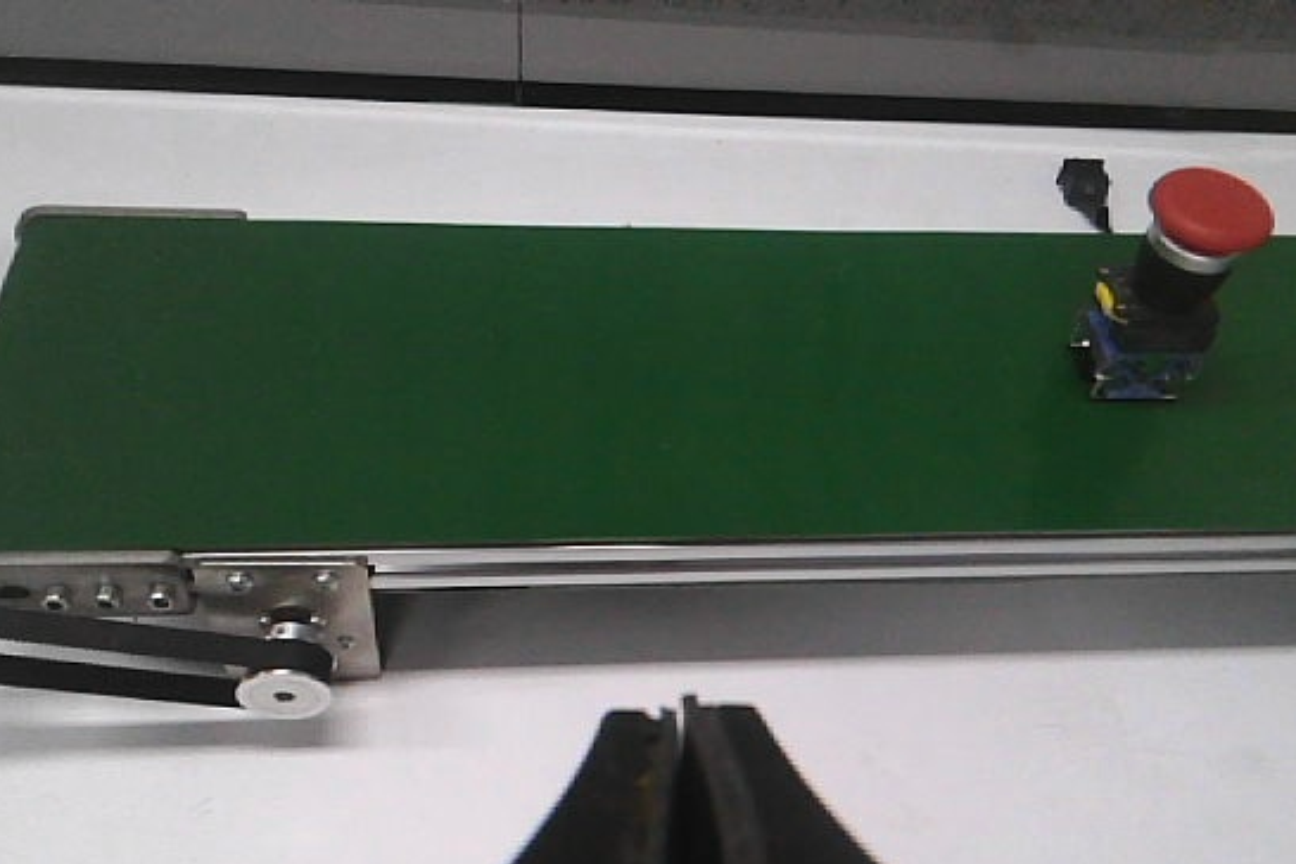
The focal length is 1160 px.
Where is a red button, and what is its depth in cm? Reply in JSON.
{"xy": [1218, 214], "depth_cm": 36.1}
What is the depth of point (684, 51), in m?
0.591
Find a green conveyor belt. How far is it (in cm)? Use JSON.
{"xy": [193, 385], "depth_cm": 37.6}
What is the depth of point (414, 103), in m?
0.592
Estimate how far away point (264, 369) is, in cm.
38.3
